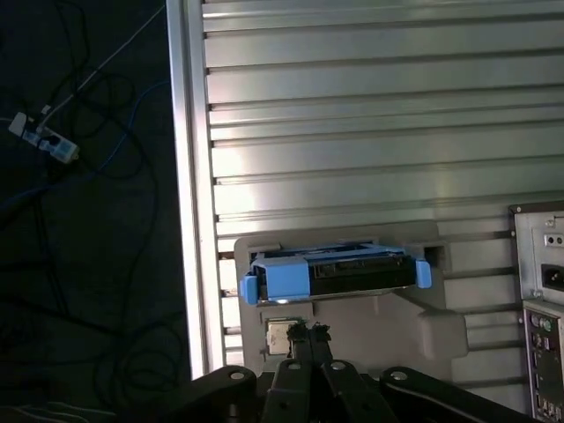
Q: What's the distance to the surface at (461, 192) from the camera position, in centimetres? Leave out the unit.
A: 37.6
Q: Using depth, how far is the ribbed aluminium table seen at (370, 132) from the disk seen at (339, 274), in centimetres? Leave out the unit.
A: 21.2
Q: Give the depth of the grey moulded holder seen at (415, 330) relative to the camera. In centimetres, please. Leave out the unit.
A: 24.5
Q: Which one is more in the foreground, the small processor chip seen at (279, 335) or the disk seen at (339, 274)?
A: disk
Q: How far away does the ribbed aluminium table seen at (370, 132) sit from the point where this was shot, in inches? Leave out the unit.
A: 14.8
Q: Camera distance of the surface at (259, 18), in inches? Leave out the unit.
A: 14.8
